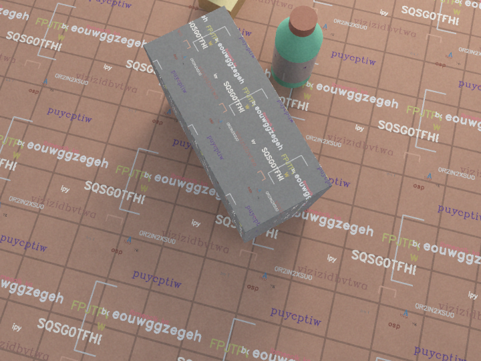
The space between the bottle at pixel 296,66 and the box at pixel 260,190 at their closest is 4.8 centimetres.
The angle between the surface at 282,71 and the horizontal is 90°.
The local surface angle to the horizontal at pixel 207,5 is 90°.
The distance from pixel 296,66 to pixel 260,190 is 19.4 centimetres.
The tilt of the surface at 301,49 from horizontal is 58°.
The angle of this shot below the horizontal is 78°.
